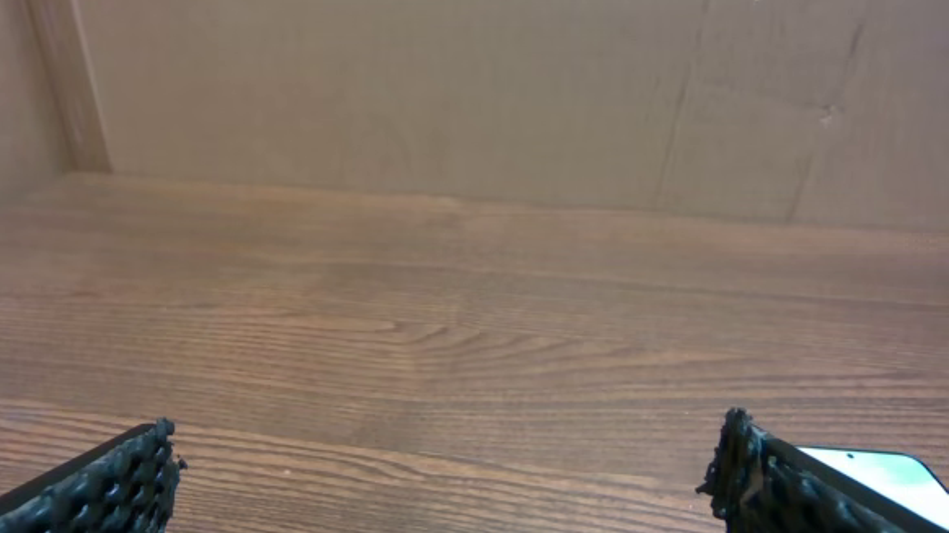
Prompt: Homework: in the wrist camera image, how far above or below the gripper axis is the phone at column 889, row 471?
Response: 15.2 cm down

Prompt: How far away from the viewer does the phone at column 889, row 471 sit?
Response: 28.3 cm

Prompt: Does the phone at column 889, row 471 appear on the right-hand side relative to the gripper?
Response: Yes

